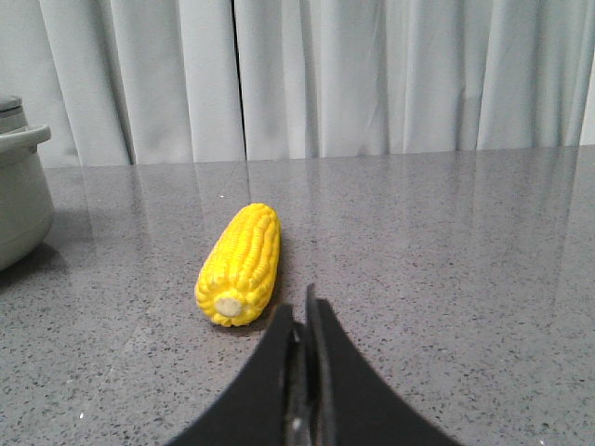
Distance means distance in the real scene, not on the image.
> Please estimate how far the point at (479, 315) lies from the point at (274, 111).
around 0.526 m
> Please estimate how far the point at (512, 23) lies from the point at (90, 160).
around 0.707 m
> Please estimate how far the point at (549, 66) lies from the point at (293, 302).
around 0.622 m
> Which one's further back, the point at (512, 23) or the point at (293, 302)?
the point at (512, 23)
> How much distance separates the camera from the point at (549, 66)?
around 0.716 m
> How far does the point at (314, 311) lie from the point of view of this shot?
around 0.106 m
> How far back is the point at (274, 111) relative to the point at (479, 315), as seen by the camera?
around 0.444 m
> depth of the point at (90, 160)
around 0.786 m
